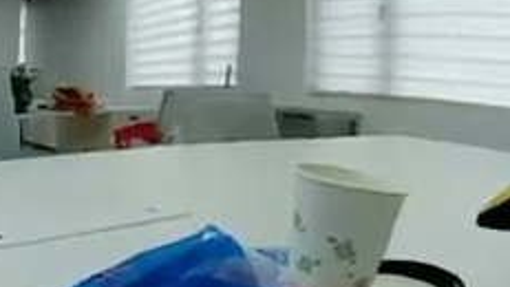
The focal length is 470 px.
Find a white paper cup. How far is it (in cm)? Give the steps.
Position in the image: (347, 210)
Edge pixels: (292, 227), (382, 257)
Size in pixels = sqrt((382 - 292)^2 + (257 - 227)^2) = 95 px
Real size ≈ 5.7 cm
Depth = focal length * real size / size in pixels = 470 * 5.7 / 95 = 28.2 cm
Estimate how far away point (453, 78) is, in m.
2.253
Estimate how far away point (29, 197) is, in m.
0.619
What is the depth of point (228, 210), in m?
0.591
